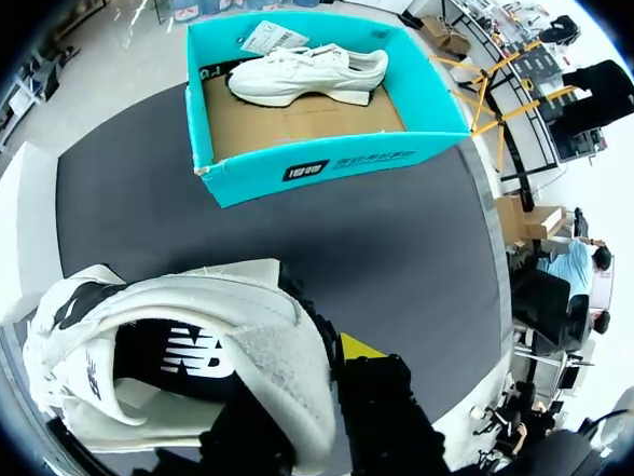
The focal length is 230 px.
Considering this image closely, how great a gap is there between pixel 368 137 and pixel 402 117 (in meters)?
0.278

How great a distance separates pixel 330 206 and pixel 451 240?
293 mm

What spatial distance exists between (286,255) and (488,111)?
206.9 centimetres

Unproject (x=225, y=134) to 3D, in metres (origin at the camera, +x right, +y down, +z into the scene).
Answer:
(-0.156, -0.179, 0.338)

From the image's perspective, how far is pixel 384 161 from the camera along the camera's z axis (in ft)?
1.143

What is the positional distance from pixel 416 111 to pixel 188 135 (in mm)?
438

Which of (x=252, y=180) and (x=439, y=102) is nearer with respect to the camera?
(x=252, y=180)

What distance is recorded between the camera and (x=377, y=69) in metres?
0.313

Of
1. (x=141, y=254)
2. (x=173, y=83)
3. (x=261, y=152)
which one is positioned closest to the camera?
(x=261, y=152)

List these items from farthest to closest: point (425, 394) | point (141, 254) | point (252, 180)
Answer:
point (425, 394), point (141, 254), point (252, 180)

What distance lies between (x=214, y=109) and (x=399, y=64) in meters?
0.383

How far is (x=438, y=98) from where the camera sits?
0.316 meters

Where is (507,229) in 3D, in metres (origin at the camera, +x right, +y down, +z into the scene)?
(1.621, -0.104, 1.434)

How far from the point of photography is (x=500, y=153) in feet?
4.829

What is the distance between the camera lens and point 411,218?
0.420 metres

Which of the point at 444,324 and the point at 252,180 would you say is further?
the point at 444,324

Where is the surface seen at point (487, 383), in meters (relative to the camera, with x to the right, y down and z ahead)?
(1.768, 1.476, 1.466)

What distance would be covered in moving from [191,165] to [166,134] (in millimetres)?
94

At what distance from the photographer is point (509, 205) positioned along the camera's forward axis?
1366 millimetres

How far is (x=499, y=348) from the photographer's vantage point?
496 millimetres

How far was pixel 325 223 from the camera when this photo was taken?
37.3 centimetres

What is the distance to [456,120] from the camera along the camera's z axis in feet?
0.990
